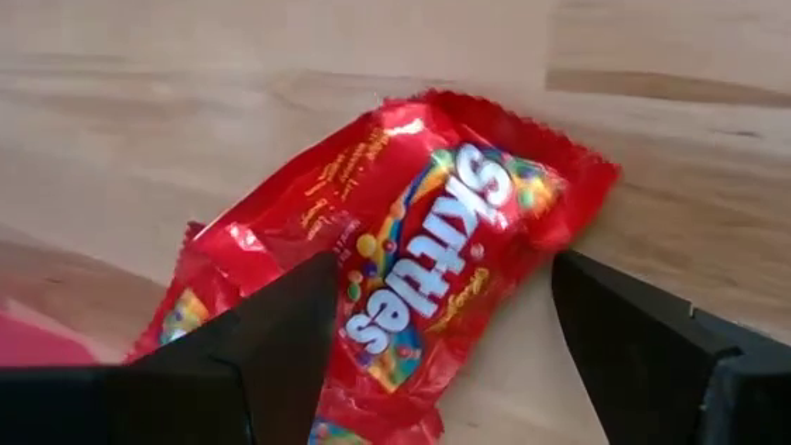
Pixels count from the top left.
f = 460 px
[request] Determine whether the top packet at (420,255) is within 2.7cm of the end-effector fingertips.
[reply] yes
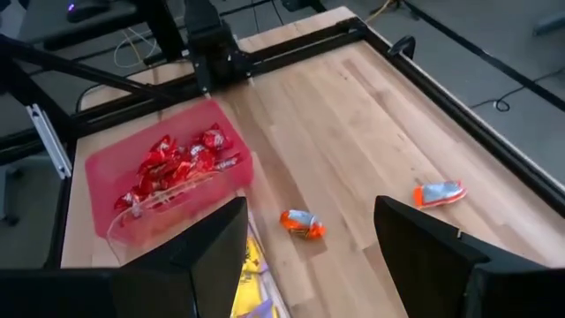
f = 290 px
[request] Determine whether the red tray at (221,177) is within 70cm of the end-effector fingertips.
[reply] yes
